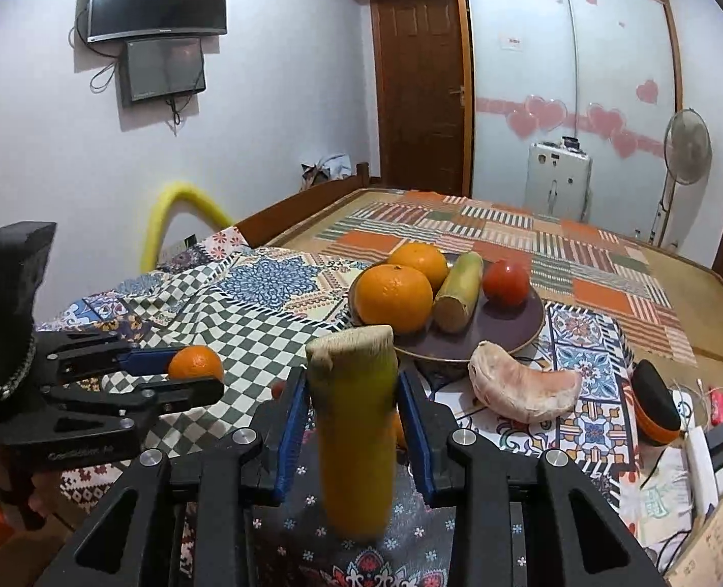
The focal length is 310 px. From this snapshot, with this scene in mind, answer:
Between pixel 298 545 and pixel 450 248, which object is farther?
pixel 450 248

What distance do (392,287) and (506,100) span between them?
2.053m

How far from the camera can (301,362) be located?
0.264 metres

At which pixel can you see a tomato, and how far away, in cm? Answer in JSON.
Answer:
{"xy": [506, 282], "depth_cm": 28.0}

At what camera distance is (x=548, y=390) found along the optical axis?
19.2 centimetres

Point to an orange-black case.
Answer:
(655, 406)

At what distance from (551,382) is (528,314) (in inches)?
3.72

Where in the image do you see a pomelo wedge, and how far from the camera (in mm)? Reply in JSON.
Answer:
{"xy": [522, 389], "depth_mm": 192}

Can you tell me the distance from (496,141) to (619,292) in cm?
152.3

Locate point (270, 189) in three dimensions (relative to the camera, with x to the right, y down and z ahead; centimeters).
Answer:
(-54.1, -63.0, 176.9)

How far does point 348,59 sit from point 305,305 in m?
2.648

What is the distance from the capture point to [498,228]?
3.292ft

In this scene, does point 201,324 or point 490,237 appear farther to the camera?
point 490,237

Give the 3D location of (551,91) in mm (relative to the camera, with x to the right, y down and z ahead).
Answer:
(1205, -1274, 1405)

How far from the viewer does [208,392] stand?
157 millimetres

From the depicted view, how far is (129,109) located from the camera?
842mm

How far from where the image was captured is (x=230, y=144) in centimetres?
139.6

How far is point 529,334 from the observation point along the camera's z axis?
244mm

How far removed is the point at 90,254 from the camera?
34.42 inches

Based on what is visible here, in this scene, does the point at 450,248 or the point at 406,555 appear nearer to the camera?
the point at 406,555
